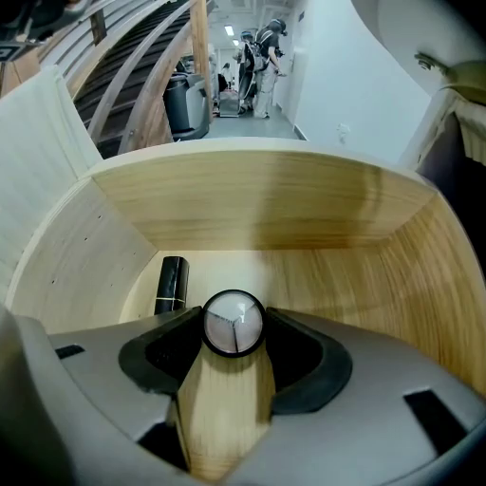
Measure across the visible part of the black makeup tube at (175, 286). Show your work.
Actual size: about 2.3 cm
Endpoints: (158, 284), (186, 288)
Apparent size = sqrt((186 - 158)^2 + (288 - 284)^2) = 28 px
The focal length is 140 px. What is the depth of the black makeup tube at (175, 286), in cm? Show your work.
Depth = focal length * actual size / apparent size = 140 * 2.3 / 28 = 11.5 cm
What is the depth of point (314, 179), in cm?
7.1
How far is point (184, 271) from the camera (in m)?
0.121
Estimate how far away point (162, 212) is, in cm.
9.3
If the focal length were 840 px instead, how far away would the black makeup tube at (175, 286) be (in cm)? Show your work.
Depth = focal length * actual size / apparent size = 840 * 2.3 / 28 = 69.0 cm
